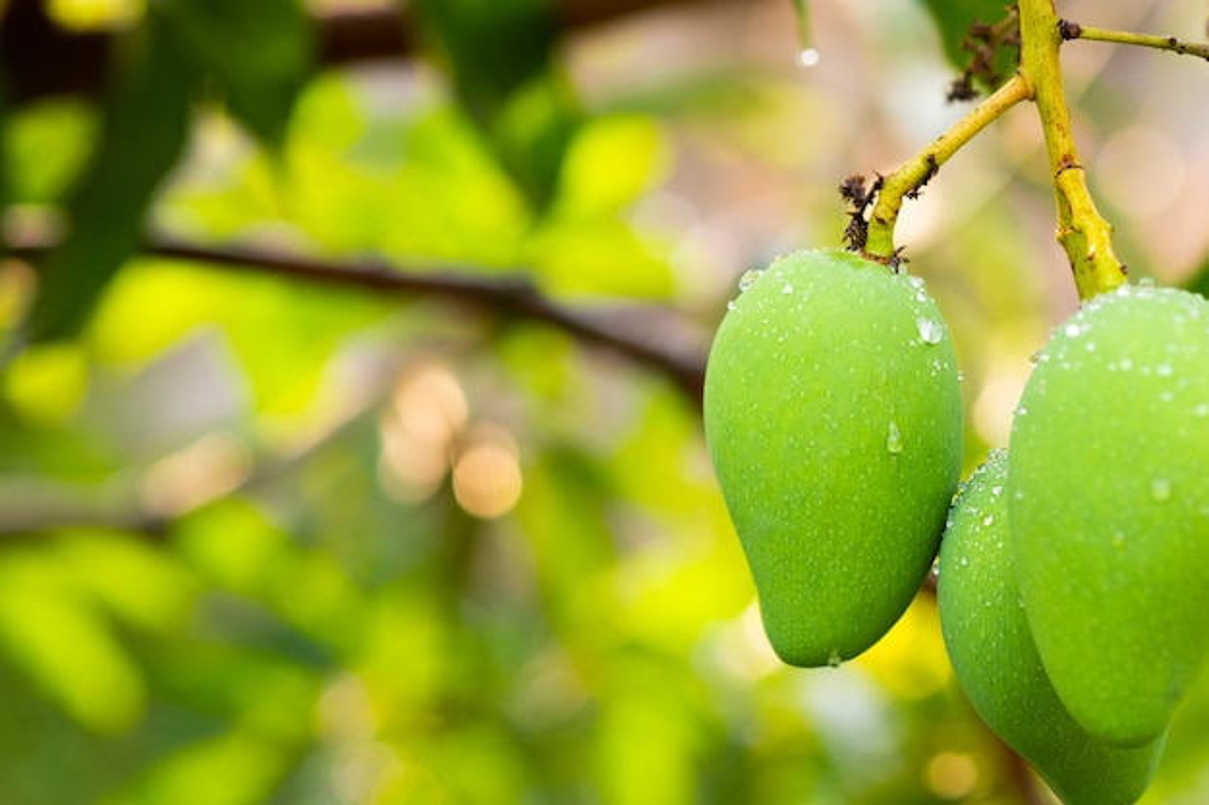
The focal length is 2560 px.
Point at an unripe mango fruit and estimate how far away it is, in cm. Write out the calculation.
Location: (835, 446)
Edge pixels: (831, 249), (835, 663)
Size in pixels = sqrt((835 - 831)**2 + (663 - 249)**2) = 414 px
Real size ~ 10.1 cm
Distance = focal length * real size / size in pixels = 2560 * 10.1 / 414 = 62.5 cm
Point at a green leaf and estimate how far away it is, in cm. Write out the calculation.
Location: (118, 180)
Edge pixels: (53, 338), (157, 6)
Size in pixels = sqrt((157 - 53)**2 + (338 - 6)**2) = 348 px
Real size ~ 14.3 cm
Distance = focal length * real size / size in pixels = 2560 * 14.3 / 348 = 105.2 cm
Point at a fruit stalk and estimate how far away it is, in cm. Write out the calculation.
Location: (933, 163)
Edge pixels: (864, 251), (1018, 74)
Size in pixels = sqrt((1018 - 864)**2 + (251 - 74)**2) = 235 px
Real size ~ 5.9 cm
Distance = focal length * real size / size in pixels = 2560 * 5.9 / 235 = 64.3 cm
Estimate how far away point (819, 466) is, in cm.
61.9
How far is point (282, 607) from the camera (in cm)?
138.8
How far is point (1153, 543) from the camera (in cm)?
57.8
